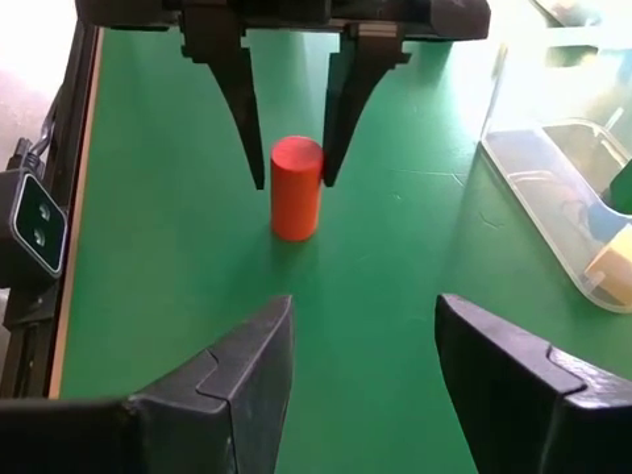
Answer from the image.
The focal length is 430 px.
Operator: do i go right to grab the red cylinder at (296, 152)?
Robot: no
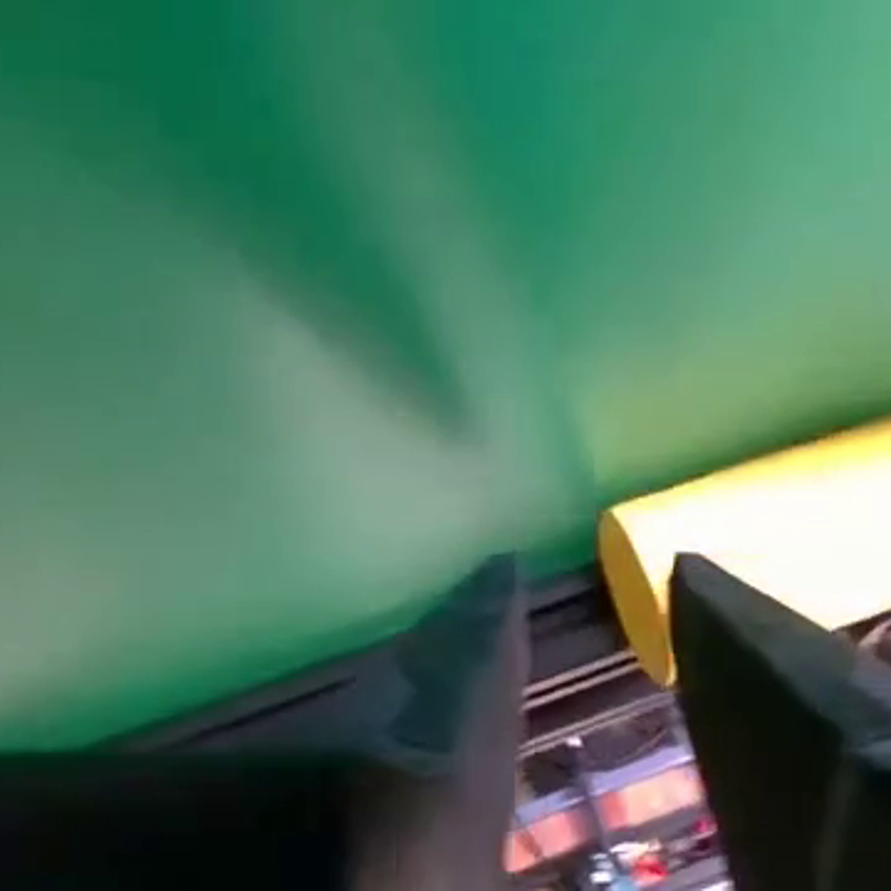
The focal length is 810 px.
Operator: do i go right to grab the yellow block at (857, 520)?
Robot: yes
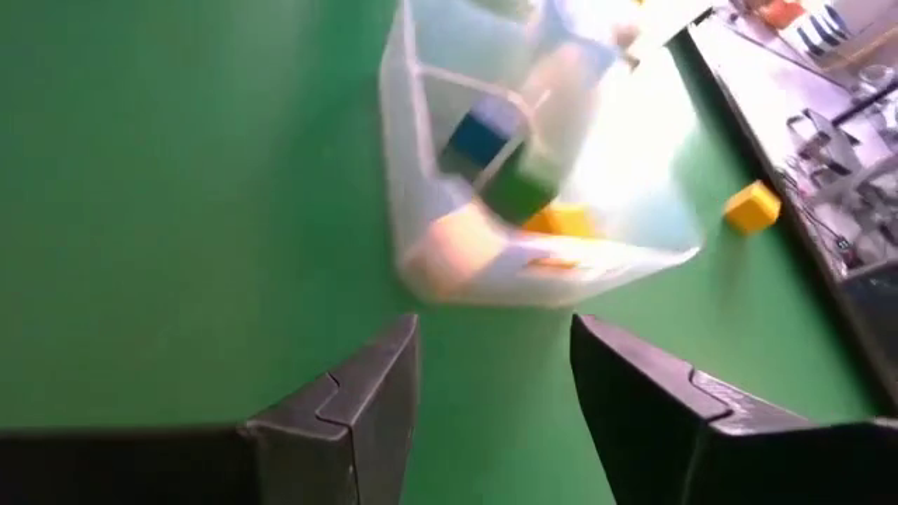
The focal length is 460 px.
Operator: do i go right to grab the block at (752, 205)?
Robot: yes
